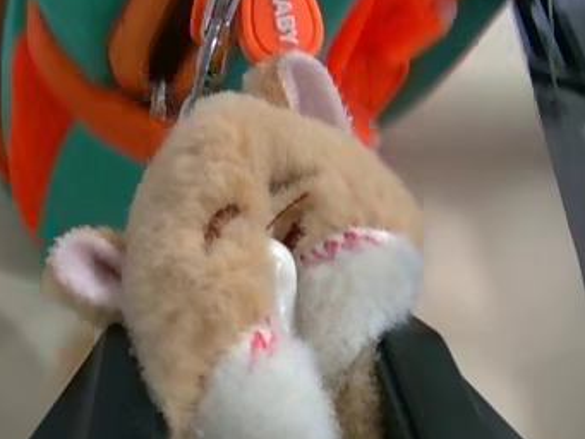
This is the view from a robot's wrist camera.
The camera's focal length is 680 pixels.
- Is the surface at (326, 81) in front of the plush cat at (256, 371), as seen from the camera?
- No.
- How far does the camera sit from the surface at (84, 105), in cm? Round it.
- The surface at (84, 105) lies at roughly 14 cm from the camera.
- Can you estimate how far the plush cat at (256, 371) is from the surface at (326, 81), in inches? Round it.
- The plush cat at (256, 371) lies at a distance from the surface at (326, 81) of about 2 in.
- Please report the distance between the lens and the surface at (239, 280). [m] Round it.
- The camera sees the surface at (239, 280) at a depth of 0.07 m.
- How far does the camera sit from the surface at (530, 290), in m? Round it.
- Along the camera's viewing axis, the surface at (530, 290) is 0.30 m out.
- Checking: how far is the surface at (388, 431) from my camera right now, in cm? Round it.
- Measured from the camera, the surface at (388, 431) is 7 cm away.
